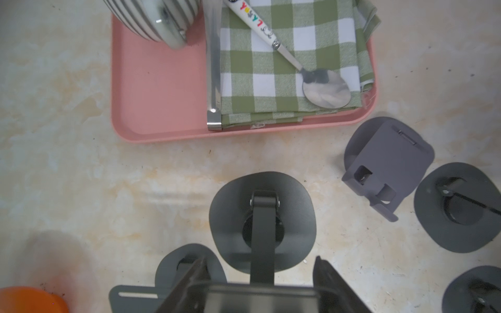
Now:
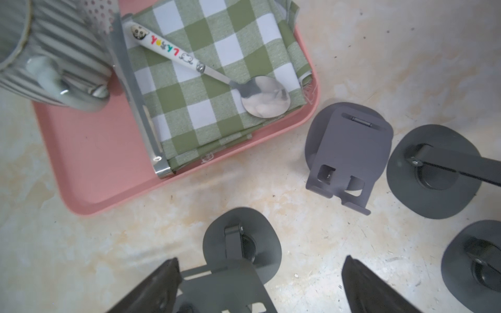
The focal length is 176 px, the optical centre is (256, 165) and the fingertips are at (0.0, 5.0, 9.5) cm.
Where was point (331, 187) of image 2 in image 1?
[363, 188]
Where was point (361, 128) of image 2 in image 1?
[405, 144]
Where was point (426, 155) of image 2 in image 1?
[459, 187]
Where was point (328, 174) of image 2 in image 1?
[362, 176]
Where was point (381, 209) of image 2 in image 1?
[401, 225]
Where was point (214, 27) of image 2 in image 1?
[297, 14]
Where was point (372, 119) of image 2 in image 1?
[418, 139]
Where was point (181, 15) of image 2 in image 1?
out of view
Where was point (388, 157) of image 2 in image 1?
[421, 180]
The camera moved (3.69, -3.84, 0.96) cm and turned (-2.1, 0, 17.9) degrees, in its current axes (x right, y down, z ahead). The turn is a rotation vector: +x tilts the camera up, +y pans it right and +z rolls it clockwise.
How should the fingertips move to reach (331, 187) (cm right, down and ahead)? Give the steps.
Match in image 1: (363, 188)
Lens distortion: small
With the camera's turn undone = (363, 188) rotated by (2.1, 0, -17.9) degrees = (364, 148)
Shift in y = 148 - 187 = -39 px
Pixels from centre = 148 - 165 = -17 px
Depth = (focal length * move down - pixels from centre * move ahead) / shift = (176 * (-3.84) - (-17) * 0.96) / (-39) = (-675.84 - (-16.32)) / (-39) = -659.52 / (-39) = 16.9 cm
Right of the camera = (x - centre x) * depth / focal length = (331 - 256) * 16.9 / 176 = 7.2 cm
Down from the camera = (y - centre y) * depth / focal length = (187 - 165) * 16.9 / 176 = 2.1 cm
Offset = (right, down, depth) - fingertips = (7.2, 2.1, 16.9) - (0.0, 5.0, 9.5) = (7.2, -2.9, 7.4) cm
Between the fingers? no
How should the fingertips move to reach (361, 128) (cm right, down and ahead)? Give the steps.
Match in image 1: (405, 144)
Lens distortion: small
With the camera's turn undone = (405, 144) rotated by (2.1, 0, -17.9) degrees = (392, 92)
Shift in y = 92 - 128 = -36 px
Pixels from centre = 92 - 165 = -73 px
Depth = (focal length * move down - pixels from centre * move ahead) / shift = (176 * (-3.84) - (-73) * 0.96) / (-36) = (-675.84 - (-70.08)) / (-36) = -605.76 / (-36) = 16.8 cm
Right of the camera = (x - centre x) * depth / focal length = (361 - 256) * 16.8 / 176 = 10.0 cm
Down from the camera = (y - centre y) * depth / focal length = (128 - 165) * 16.8 / 176 = -3.5 cm
Offset = (right, down, depth) - fingertips = (10.0, -3.5, 16.8) - (0.0, 5.0, 9.5) = (10.0, -8.5, 7.3) cm
Between the fingers? no
